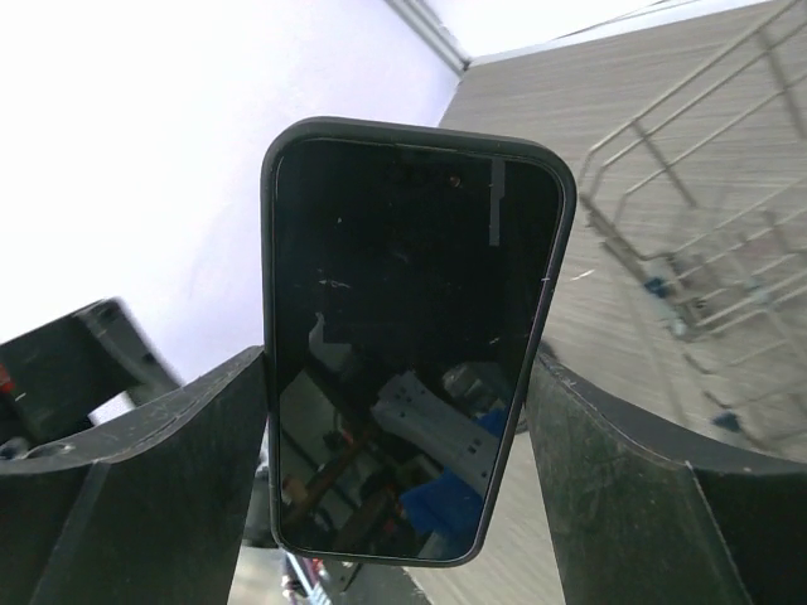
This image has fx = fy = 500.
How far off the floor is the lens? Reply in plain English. The camera is 428 mm above the floor.
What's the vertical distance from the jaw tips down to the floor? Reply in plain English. To bring its tips level with the floor, the hand must descend 336 mm.
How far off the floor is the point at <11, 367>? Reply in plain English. The point at <11, 367> is 415 mm above the floor.
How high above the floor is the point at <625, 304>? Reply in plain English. Measured up from the floor, the point at <625, 304> is at 0 mm.
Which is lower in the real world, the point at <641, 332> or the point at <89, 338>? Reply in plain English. The one that's lower is the point at <641, 332>.
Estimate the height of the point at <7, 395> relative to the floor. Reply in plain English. Relative to the floor, the height of the point at <7, 395> is 411 mm.
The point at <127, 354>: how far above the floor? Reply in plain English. The point at <127, 354> is 372 mm above the floor.
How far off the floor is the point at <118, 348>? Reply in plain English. Measured up from the floor, the point at <118, 348> is at 377 mm.
